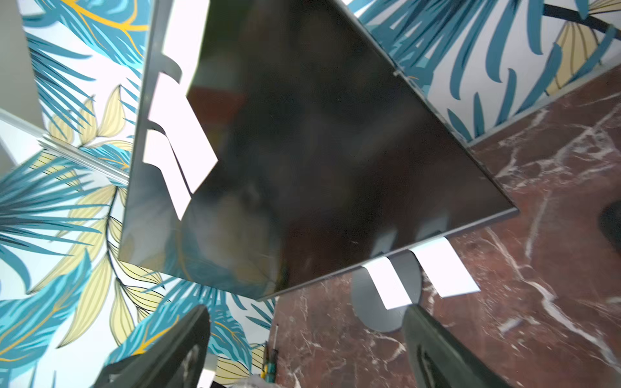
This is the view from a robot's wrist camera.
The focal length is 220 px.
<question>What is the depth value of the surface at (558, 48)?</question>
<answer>about 0.387 m</answer>
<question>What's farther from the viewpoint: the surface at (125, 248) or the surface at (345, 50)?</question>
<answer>the surface at (125, 248)</answer>
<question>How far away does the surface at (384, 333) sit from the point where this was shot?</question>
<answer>about 0.476 m</answer>
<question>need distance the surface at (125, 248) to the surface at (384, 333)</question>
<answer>about 0.560 m</answer>
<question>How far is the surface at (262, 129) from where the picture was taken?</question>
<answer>about 0.190 m</answer>
